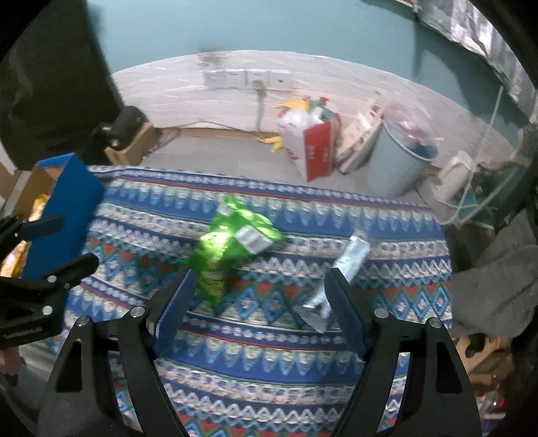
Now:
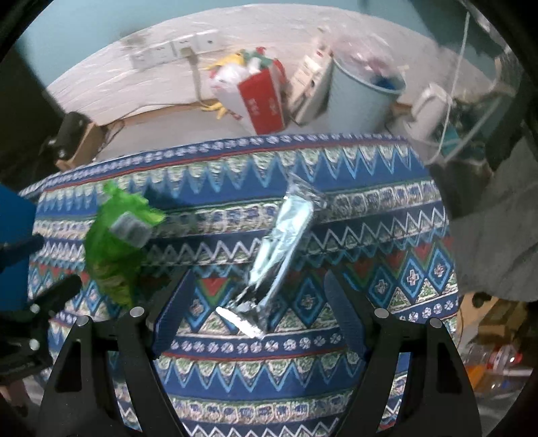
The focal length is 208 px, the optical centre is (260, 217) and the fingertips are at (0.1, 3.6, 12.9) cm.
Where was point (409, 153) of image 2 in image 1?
[432, 219]
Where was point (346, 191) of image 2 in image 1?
[387, 240]
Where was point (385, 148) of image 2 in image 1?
[416, 213]
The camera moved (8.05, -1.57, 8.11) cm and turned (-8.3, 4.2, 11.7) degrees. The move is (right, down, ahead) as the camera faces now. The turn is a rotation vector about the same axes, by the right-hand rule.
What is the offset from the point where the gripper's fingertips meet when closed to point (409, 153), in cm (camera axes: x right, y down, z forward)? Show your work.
In image 1: (432, 219)
Lens distortion: too large to triangulate
Depth ~ 19.2 cm
Right of the camera ~ 17.7 cm
Down from the camera ~ -7.7 cm
Offset = (right, down, depth) - fingertips = (17.7, -7.7, 19.2) - (0.1, 3.6, 12.9) = (17.6, -11.3, 6.3) cm
Would the fingertips close on that exact spot? no
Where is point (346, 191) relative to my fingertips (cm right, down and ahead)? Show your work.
In image 1: (387, 240)
Lens distortion: too large to triangulate
Depth ~ 19.7 cm
Right of the camera ~ 8.8 cm
Down from the camera ~ -2.7 cm
Offset = (right, down, depth) - fingertips = (8.8, -2.7, 19.7) - (0.1, 3.6, 12.9) = (8.7, -6.3, 6.8) cm
Would the fingertips close on that exact spot? no
